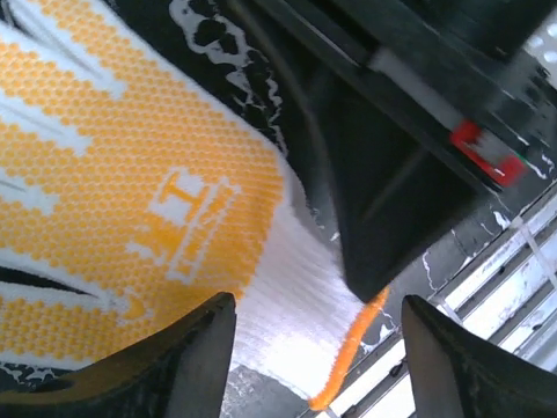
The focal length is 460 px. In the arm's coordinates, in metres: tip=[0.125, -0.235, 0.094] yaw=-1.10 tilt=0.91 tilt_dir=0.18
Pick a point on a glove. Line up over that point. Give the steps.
Glove: at (114, 184)
Spot straight below the gripper: (272, 286)
Offset right in the picture ≈ -0.068 m
Offset up in the picture ≈ 0.045 m
Picture right, in the arm's axes = (cos(yaw), sin(yaw)) = (cos(-1.10), sin(-1.10)) = (0.454, -0.891)
Picture up, in the arm's axes = (-sin(yaw), cos(yaw)) = (0.891, 0.454)
Move = offset right * picture right + offset up * picture up = -0.068 * (0.454, -0.891) + 0.045 * (0.891, 0.454) = (0.009, 0.081) m
New position = tip + move = (0.125, -0.235) + (0.009, 0.081) = (0.134, -0.154) m
Length of the move = sqrt(0.009^2 + 0.081^2) = 0.081 m
Lined up before the move (within 0.02 m)? 0.081 >= 0.02, so no
